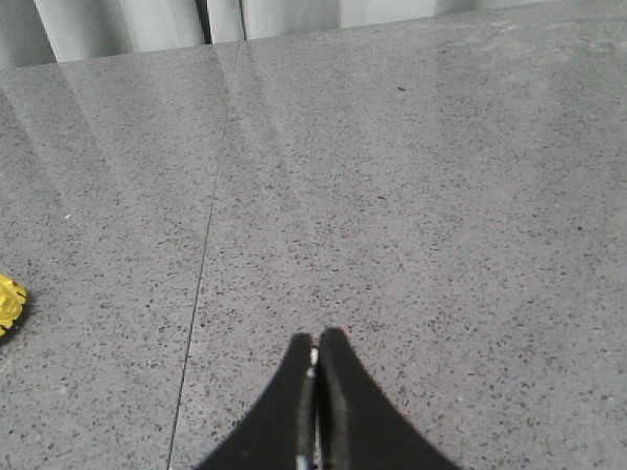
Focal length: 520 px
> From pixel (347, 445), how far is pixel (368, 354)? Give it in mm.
200 mm.
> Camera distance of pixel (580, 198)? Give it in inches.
13.6 in.
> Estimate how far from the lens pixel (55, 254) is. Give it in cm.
35.8 cm.
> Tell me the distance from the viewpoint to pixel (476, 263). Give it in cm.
30.9 cm.
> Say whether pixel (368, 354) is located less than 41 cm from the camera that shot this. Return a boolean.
True
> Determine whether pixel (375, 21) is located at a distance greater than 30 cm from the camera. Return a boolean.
True
